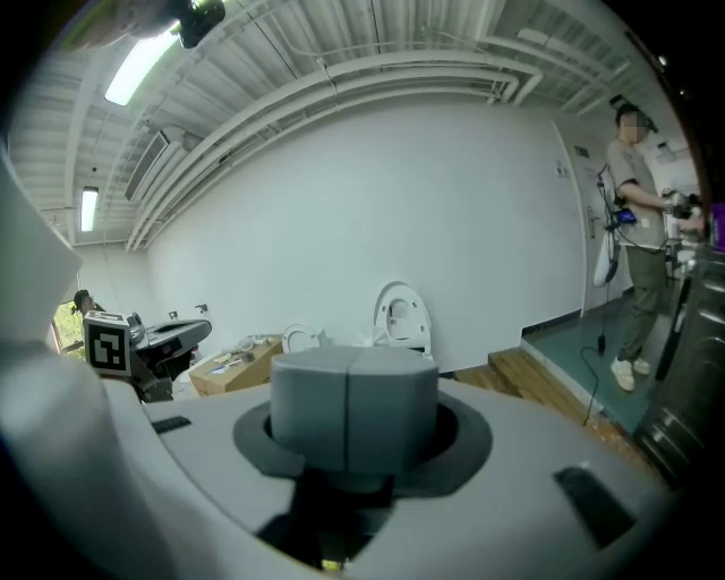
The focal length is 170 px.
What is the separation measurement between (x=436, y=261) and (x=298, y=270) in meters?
1.200

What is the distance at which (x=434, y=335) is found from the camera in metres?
1.415

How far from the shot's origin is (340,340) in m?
1.574

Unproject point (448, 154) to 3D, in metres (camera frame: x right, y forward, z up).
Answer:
(0.689, 1.096, 1.096)

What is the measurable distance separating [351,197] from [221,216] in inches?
62.89

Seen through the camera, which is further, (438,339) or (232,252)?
(232,252)

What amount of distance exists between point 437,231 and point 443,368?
1.248 meters

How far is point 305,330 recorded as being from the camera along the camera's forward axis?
4.411 feet

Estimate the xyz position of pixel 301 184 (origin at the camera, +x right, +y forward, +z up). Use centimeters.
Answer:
(-55.3, 135.0, 94.7)

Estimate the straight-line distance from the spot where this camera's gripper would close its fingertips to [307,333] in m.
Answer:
1.353

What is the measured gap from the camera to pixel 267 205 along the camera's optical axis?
4.743 feet

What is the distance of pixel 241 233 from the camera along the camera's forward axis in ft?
5.111

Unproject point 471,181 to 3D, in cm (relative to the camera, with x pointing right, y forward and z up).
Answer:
(87.3, 110.9, 86.6)

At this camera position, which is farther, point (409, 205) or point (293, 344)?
point (293, 344)

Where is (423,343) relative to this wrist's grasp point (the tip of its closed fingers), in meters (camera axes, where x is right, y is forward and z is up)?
(0.448, 1.087, -0.352)

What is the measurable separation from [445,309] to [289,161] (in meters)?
1.969

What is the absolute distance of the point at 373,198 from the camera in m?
1.277

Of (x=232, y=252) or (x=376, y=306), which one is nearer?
(x=376, y=306)

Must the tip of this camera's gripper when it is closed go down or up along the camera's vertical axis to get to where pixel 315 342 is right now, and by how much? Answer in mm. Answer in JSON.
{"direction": "down", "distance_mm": 384}

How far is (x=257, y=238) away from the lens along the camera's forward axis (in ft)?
5.018

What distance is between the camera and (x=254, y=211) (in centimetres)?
148.3

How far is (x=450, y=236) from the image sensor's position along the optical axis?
123.3cm

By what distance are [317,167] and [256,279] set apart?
4.105 ft

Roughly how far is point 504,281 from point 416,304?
831 millimetres

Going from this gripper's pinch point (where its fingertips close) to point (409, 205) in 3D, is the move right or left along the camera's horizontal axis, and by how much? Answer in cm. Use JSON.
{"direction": "right", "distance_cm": 36.9}
